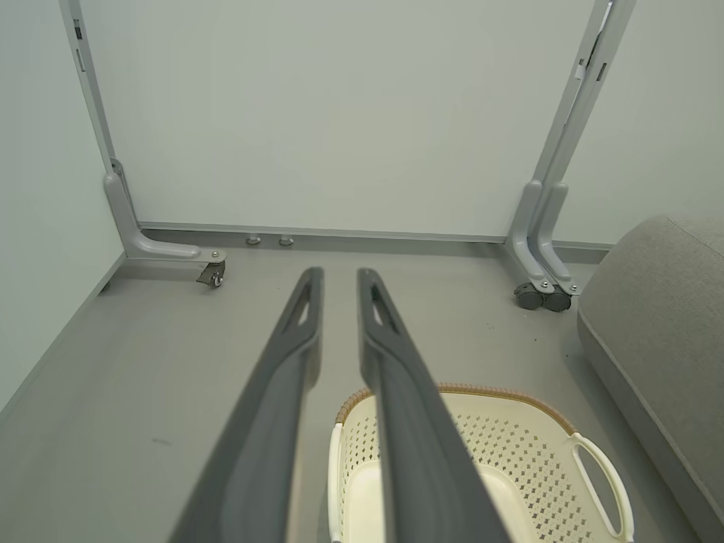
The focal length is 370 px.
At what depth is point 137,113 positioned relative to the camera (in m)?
0.700

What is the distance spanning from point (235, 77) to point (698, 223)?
0.804m

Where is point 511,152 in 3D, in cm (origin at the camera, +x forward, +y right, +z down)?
(84.8, 33.6, -26.8)

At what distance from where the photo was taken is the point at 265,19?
0.634 m

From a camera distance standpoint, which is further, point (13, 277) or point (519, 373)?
point (519, 373)

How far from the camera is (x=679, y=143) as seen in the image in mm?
875

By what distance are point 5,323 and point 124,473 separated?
26.4 cm

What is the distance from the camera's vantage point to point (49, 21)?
46.6 cm

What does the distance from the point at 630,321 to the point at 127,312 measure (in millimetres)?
908

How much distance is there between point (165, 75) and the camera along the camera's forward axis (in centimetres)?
66.5

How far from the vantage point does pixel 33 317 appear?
0.487m

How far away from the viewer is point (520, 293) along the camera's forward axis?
34.18 inches

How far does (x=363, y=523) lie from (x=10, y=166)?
2.151 ft

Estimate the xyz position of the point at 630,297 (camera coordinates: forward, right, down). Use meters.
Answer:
(0.593, 0.412, 0.040)

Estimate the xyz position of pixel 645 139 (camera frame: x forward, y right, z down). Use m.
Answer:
(0.859, 0.643, -0.300)

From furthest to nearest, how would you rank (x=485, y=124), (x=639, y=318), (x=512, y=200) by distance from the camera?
(x=512, y=200), (x=485, y=124), (x=639, y=318)

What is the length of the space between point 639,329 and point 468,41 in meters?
0.578

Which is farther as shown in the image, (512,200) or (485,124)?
(512,200)

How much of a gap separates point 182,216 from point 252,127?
0.933 feet

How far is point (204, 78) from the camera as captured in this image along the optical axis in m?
0.679

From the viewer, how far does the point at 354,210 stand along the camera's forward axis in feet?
2.928

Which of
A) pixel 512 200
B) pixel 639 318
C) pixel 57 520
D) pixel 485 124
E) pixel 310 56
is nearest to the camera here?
pixel 57 520
